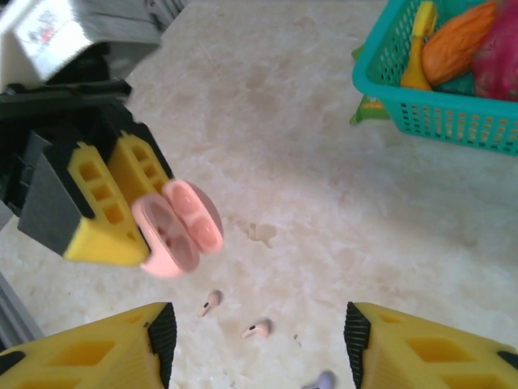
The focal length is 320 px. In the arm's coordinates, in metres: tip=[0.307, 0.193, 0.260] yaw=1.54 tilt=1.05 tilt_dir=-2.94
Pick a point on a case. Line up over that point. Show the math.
Case: pixel (178, 227)
Going straight down, the gripper lands at: (363, 368)
Gap right in the image ≈ -0.064 m
Gap up in the image ≈ 0.060 m
Image right, in the arm's axes = (cos(yaw), sin(yaw)) = (cos(1.54), sin(1.54)) = (0.031, 1.000)
Image up, in the arm's axes = (-sin(yaw), cos(yaw)) = (-1.000, 0.031)
Move = gap right · image right + gap up · image up = -0.064 · (0.031, 1.000) + 0.060 · (-1.000, 0.031) = (-0.062, -0.062) m
Target = tip + move = (0.307, 0.193) + (-0.062, -0.062) = (0.245, 0.131) m
Distance to move = √((-0.062)² + (-0.062)²) = 0.088 m
Lined up before the move (within 0.02 m)? 0.088 ≥ 0.02, so no
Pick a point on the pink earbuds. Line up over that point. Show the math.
Pink earbuds: pixel (211, 302)
Going straight down, the gripper lands at: (363, 368)
Gap right in the image ≈ -0.159 m
Gap up in the image ≈ 0.073 m
Image right, in the arm's axes = (cos(yaw), sin(yaw)) = (cos(1.54), sin(1.54)) = (0.031, 1.000)
Image up, in the arm's axes = (-sin(yaw), cos(yaw)) = (-1.000, 0.031)
Move = gap right · image right + gap up · image up = -0.159 · (0.031, 1.000) + 0.073 · (-1.000, 0.031) = (-0.078, -0.157) m
Target = tip + move = (0.307, 0.193) + (-0.078, -0.157) = (0.229, 0.036) m
Distance to move = √((-0.078)² + (-0.157)²) = 0.175 m
Lined up before the move (within 0.02 m)? 0.175 ≥ 0.02, so no
